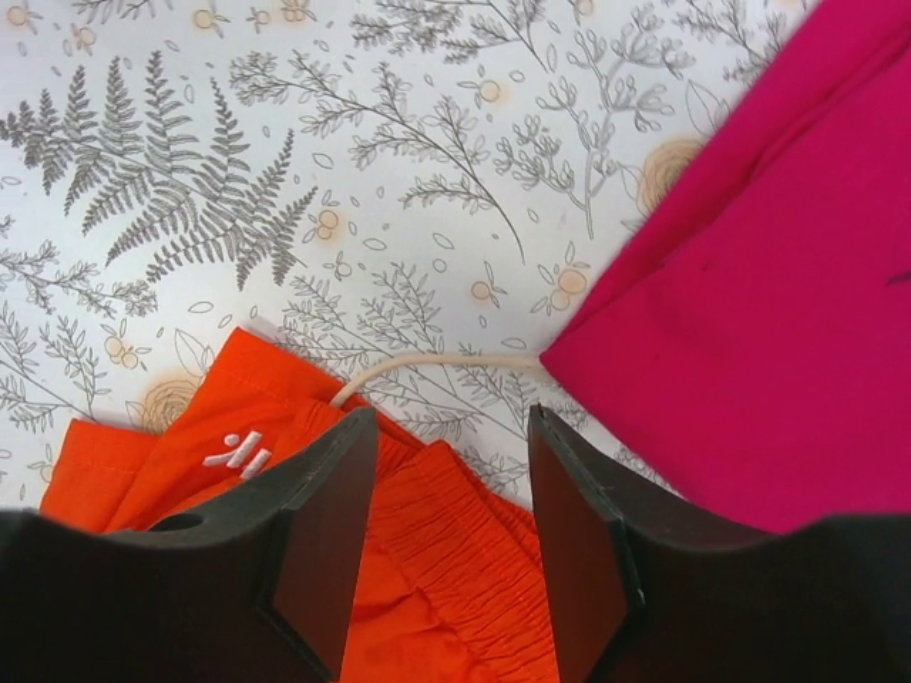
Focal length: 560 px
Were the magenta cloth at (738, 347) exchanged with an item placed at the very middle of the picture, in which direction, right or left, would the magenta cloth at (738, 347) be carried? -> left
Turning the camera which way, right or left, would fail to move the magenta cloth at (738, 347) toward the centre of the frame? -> left
